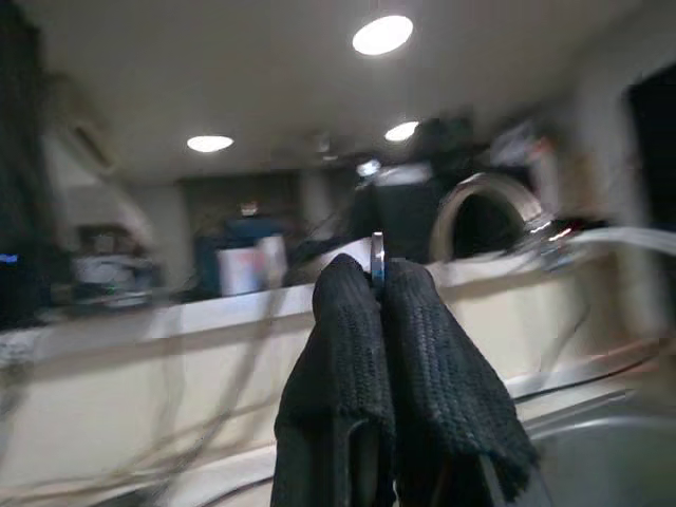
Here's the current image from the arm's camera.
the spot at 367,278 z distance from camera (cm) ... 9
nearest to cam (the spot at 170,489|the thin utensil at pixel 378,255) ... thin utensil at pixel 378,255
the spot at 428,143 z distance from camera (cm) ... 85
